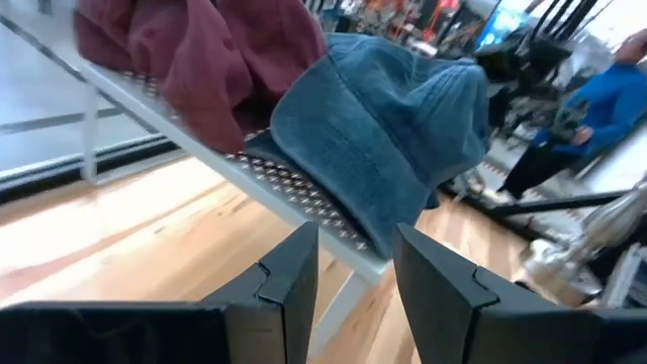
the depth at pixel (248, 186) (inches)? Roughly 10.5 inches
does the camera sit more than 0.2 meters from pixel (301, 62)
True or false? True
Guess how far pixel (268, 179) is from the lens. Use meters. Roughly 0.276 meters
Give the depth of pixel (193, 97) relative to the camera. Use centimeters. Roughly 23.8 centimeters
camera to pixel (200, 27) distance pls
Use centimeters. Roughly 21.7 centimeters
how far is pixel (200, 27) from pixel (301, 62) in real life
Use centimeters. Roughly 8.8 centimeters
